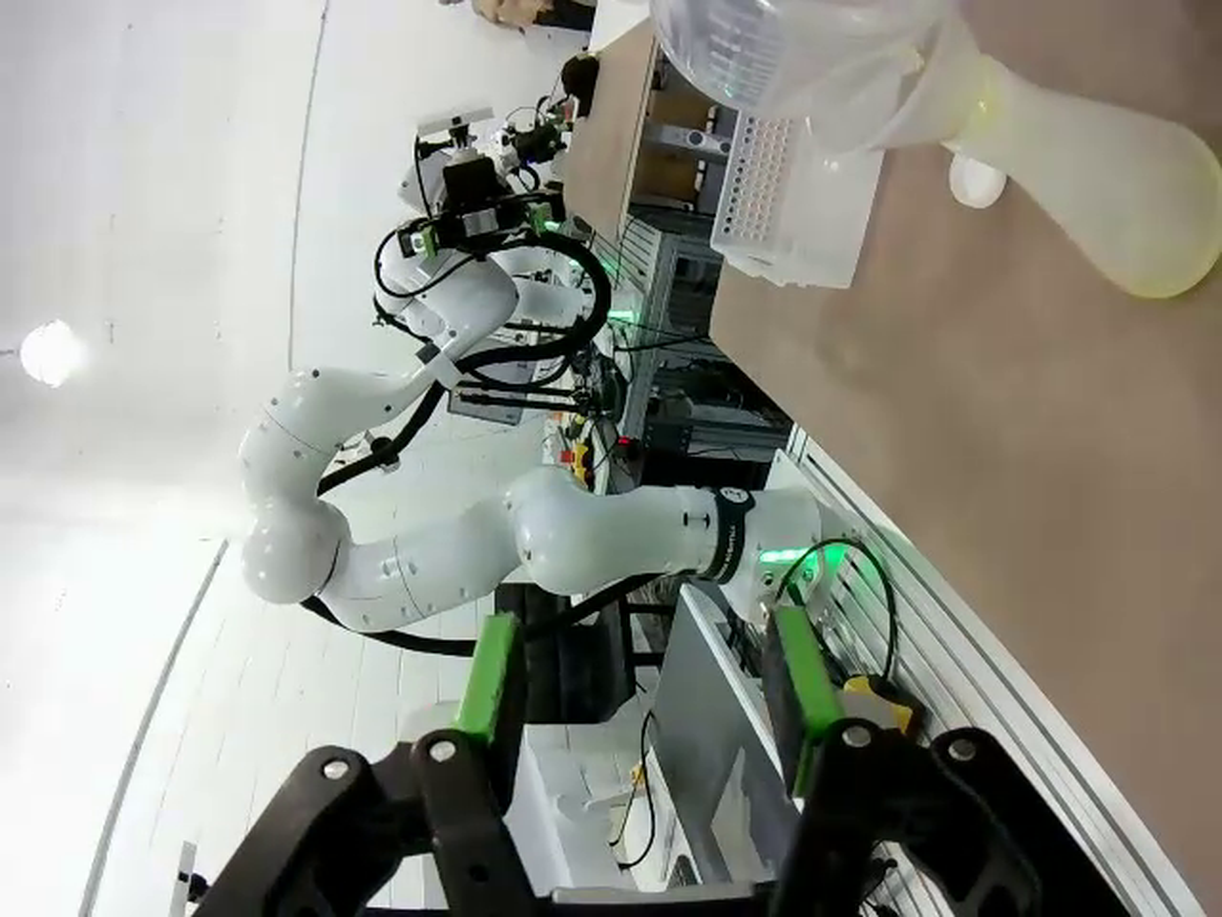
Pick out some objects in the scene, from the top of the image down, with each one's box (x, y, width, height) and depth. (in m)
1. white plastic basket: [710, 113, 172, 175]; 0.735 m
2. white oval object: [949, 153, 59, 55]; 0.432 m
3. black office chair: [495, 585, 179, 139]; 2.690 m
4. gray monitor: [651, 586, 147, 297]; 0.995 m

